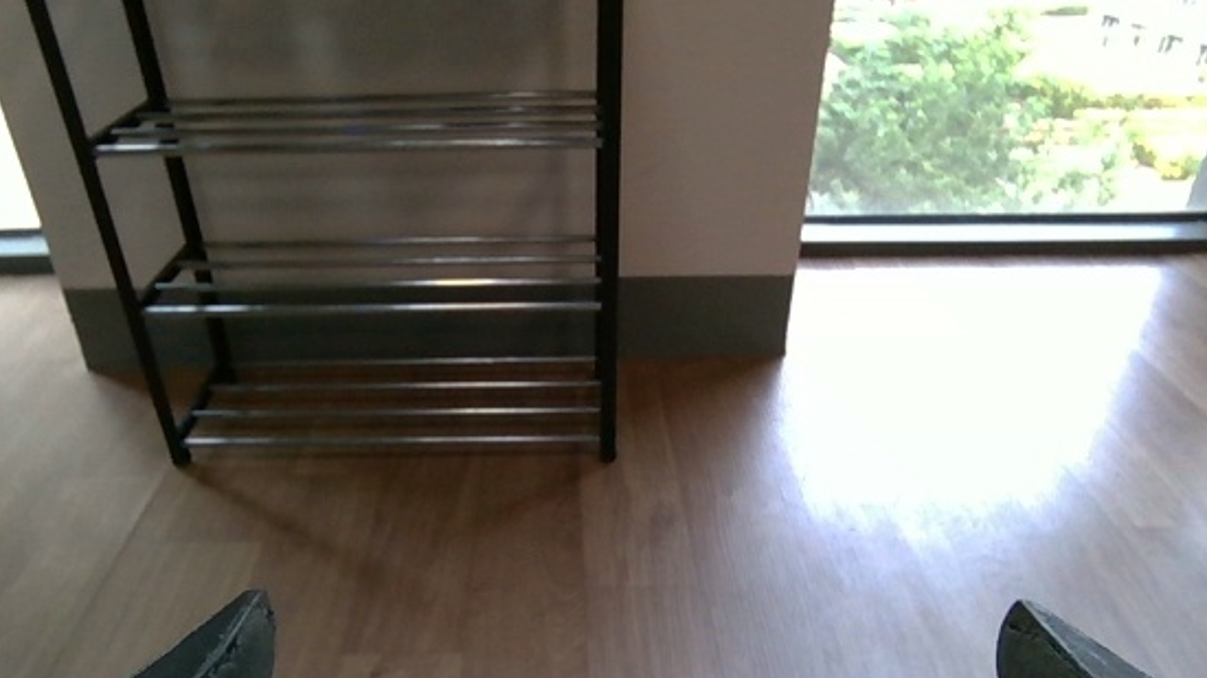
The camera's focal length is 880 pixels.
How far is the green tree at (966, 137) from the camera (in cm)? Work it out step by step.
True size ≈ 29.6 cm
Edge pixels: (966, 27), (966, 213)
Size in the image = 213 - 27 = 186 px
Depth = focal length · true size / size in the image = 880 · 29.6 / 186 = 140.0 cm
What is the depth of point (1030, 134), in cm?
140.9
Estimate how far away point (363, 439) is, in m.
1.02
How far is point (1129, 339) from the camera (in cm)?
127.3
